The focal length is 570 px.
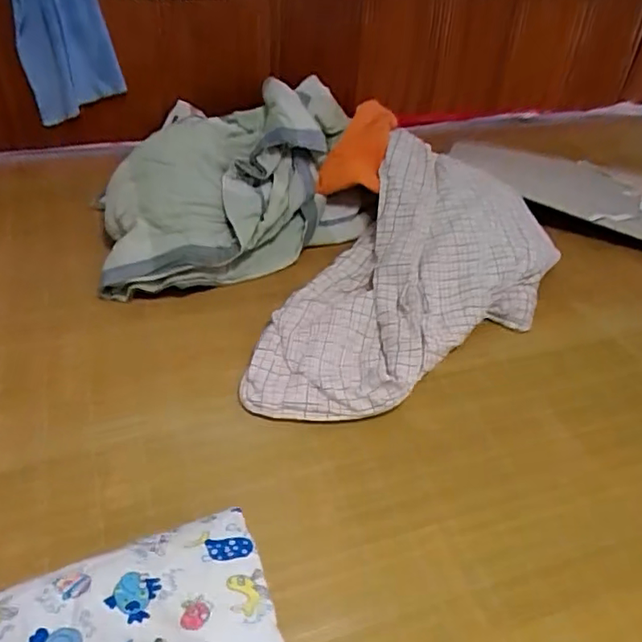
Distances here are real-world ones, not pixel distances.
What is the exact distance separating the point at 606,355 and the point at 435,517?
0.39 meters

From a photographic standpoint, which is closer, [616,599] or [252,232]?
[616,599]

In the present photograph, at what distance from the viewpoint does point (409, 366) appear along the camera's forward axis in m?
0.70

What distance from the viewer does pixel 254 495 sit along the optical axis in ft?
1.95

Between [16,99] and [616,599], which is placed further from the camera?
[16,99]

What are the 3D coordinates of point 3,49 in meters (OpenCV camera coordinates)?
(-0.566, -0.484, 1.014)

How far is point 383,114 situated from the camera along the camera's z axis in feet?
3.51

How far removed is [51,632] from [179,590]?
9.6cm

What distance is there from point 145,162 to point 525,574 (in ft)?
2.40

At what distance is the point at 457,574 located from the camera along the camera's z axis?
55.6 cm

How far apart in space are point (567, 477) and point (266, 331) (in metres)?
0.41

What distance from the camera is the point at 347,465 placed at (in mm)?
637

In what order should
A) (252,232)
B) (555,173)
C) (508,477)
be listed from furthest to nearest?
1. (555,173)
2. (252,232)
3. (508,477)

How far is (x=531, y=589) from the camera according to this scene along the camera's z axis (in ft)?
1.80

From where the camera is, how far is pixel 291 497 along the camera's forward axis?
0.60 m

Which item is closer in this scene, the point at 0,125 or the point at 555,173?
the point at 0,125

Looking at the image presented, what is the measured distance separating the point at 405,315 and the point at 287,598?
0.40m

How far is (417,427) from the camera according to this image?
0.69 metres

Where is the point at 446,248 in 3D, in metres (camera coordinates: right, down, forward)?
(0.190, -0.110, 0.859)

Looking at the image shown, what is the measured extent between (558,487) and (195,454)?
0.41 meters

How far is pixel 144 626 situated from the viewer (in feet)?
1.42

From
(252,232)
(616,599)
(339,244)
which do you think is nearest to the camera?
(616,599)

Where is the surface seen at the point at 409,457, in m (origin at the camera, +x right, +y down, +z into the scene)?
(0.103, 0.158, 0.657)
